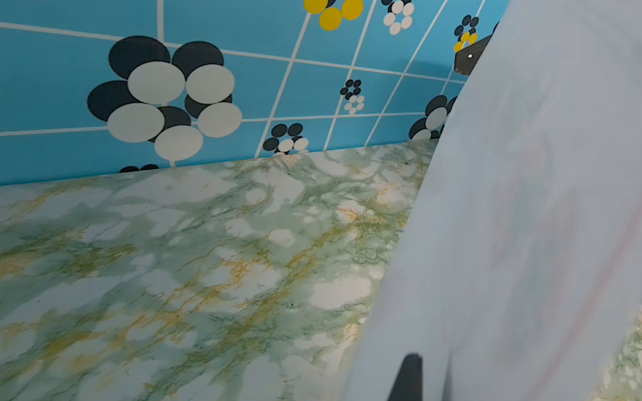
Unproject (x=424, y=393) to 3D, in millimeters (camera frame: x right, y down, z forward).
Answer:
(24, 40, 90)

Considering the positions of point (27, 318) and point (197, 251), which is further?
point (197, 251)

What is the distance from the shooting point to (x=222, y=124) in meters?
0.596

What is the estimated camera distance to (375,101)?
0.690m

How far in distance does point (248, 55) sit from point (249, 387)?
1.176 feet

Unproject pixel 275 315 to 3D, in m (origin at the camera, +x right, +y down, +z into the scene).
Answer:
(-0.045, 0.121, 0.507)

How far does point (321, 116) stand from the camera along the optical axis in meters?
0.663

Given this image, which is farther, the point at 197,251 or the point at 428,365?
the point at 197,251

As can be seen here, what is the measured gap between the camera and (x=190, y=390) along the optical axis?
44.1cm

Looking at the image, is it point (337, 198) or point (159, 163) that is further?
point (337, 198)

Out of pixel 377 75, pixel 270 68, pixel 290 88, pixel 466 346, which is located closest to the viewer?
pixel 466 346

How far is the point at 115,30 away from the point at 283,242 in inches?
11.53

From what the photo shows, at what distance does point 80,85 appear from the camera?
0.490m

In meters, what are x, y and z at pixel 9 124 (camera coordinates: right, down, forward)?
(-0.303, -0.078, 0.495)

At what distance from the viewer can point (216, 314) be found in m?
0.493

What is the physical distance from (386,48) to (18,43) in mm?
419

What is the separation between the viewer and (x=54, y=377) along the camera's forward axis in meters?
0.429

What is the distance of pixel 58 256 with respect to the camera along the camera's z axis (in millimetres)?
498

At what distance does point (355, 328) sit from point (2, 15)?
45.0 cm

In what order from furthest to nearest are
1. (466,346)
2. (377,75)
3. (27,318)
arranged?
(377,75)
(27,318)
(466,346)

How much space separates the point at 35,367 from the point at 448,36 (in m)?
0.637

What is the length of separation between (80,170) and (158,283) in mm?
172

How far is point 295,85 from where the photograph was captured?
0.596 metres
